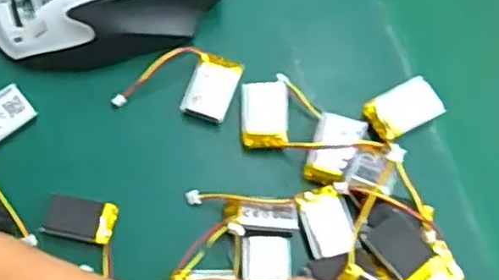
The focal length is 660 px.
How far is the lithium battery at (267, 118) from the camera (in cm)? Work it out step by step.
Endpoints: (264, 81), (264, 149)
Actual size ≈ 3.3 cm
Size in the image = 149 − 81 = 68 px
Distance = focal length × actual size / size in the image = 660 × 3.3 / 68 = 32.0 cm
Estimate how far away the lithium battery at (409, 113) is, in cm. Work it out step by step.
Endpoints: (370, 127), (436, 92)
Actual size ≈ 3.5 cm
Size in the image = √((436 − 370)² + (127 − 92)²) = 75 px
Distance = focal length × actual size / size in the image = 660 × 3.5 / 75 = 30.8 cm
